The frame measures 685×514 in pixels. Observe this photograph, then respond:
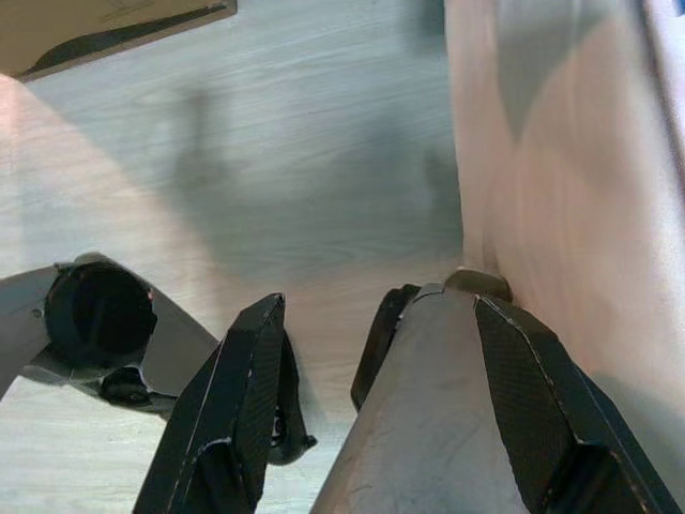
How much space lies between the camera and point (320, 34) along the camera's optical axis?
0.62 m

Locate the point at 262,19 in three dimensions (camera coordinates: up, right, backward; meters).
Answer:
(0.347, -0.122, -0.650)

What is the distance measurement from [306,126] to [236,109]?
118 millimetres

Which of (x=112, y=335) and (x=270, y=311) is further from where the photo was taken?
(x=112, y=335)

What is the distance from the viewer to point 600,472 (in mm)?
69

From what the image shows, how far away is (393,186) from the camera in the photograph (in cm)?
57.9

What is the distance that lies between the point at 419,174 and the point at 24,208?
2.211 ft

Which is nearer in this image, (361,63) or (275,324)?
(275,324)

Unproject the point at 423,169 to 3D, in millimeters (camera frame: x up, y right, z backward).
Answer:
(107, 104, -570)

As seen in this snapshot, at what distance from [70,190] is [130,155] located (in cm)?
12.9

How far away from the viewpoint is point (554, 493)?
0.07 meters

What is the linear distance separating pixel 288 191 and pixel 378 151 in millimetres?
138

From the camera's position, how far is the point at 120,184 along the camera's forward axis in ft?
2.28

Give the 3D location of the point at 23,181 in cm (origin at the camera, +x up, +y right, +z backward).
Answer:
(12.0, -55.7, -75.0)

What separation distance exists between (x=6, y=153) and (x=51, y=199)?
136 mm

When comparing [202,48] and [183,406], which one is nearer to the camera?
[183,406]

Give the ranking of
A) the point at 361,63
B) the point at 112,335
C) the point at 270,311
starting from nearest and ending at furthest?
the point at 270,311 < the point at 112,335 < the point at 361,63

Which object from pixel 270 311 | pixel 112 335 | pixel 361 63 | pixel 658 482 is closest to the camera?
pixel 658 482

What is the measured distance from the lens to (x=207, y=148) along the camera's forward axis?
2.148ft

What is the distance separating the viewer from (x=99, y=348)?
1.017ft

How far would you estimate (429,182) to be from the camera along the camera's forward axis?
568 mm

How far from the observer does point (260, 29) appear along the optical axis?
650mm

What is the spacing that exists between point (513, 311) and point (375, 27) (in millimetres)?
600
